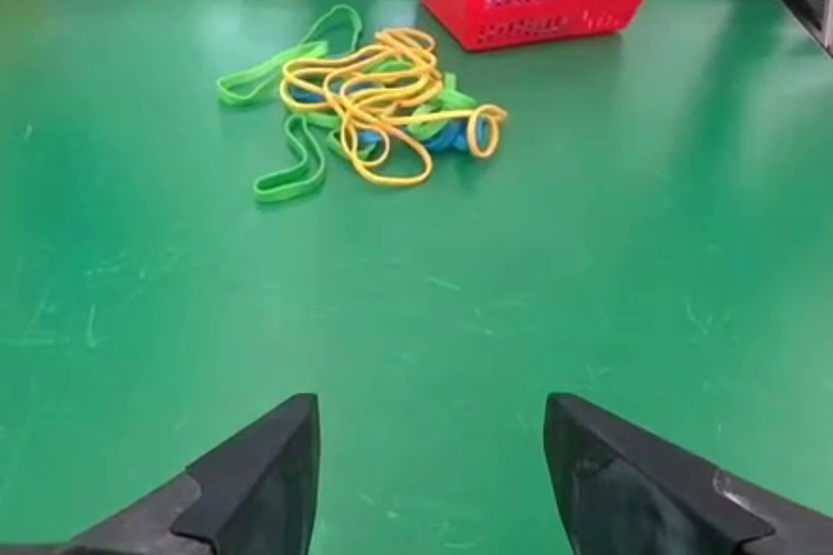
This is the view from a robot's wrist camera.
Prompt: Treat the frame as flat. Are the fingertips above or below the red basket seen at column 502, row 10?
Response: below

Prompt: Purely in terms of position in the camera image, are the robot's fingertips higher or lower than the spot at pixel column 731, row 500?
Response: higher

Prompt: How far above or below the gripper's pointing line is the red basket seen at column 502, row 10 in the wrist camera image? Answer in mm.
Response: up 107

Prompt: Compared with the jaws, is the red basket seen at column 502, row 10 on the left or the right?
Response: right

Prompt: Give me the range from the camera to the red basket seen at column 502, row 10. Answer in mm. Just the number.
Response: 378

